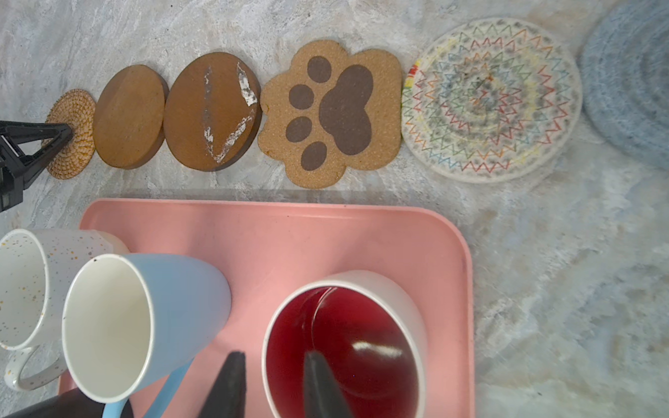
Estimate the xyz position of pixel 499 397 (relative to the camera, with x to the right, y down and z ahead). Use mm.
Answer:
(99, 107, 239)

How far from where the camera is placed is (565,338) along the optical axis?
0.232m

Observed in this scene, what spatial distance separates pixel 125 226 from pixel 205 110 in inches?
5.76

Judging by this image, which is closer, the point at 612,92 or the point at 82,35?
the point at 612,92

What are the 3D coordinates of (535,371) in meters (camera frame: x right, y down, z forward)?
(0.118, 0.090, 0.235)

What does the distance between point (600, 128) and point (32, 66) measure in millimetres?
642

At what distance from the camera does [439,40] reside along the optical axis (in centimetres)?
26.0

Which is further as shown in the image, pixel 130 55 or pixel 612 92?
pixel 130 55

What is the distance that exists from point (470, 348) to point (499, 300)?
0.035m

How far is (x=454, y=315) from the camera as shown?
0.244 meters

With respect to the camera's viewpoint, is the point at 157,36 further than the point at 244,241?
Yes

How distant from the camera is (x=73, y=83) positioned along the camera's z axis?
1.260ft

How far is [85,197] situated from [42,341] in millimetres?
173

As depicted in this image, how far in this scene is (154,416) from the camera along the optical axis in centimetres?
23.7

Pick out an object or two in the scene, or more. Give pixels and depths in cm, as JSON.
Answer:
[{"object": "plain brown disc", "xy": [131, 115], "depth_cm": 33.6}, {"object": "cork paw-print coaster", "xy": [331, 112], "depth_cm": 28.1}]

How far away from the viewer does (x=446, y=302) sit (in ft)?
0.807

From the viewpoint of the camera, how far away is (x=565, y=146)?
0.784 feet

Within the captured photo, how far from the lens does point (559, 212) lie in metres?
0.237
